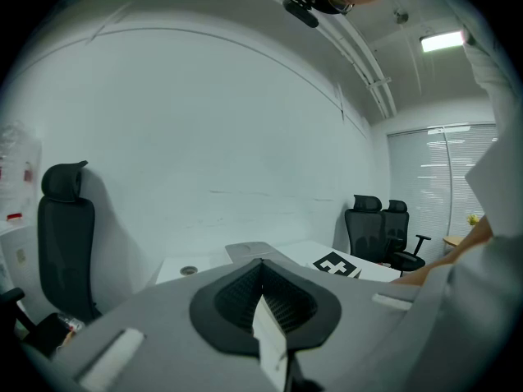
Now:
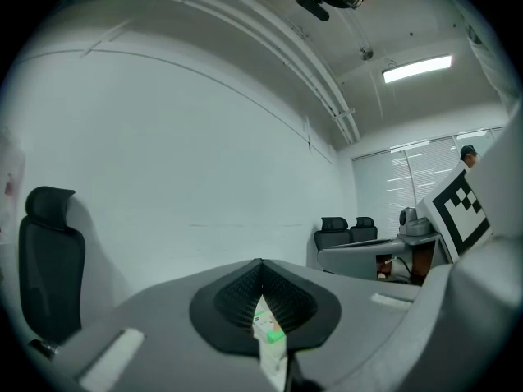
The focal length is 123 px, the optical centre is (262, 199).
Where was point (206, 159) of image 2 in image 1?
[229, 120]
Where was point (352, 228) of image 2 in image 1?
[384, 210]
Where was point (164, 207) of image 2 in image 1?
[183, 171]
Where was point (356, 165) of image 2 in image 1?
[392, 143]
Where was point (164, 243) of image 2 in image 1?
[183, 211]
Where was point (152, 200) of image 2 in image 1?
[169, 164]
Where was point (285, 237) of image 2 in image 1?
[314, 212]
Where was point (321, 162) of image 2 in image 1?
[355, 134]
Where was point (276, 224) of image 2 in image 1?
[305, 197]
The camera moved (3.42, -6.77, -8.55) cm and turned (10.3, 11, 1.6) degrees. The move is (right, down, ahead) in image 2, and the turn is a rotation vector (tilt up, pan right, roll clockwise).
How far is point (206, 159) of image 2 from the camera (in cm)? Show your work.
Match in image 1: (229, 120)
Lens distortion: too large to triangulate
Depth by eye ≈ 67.4 cm
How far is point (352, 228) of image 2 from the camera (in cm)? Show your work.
Match in image 1: (384, 210)
Lens distortion: too large to triangulate
Depth by eye ≈ 168.2 cm
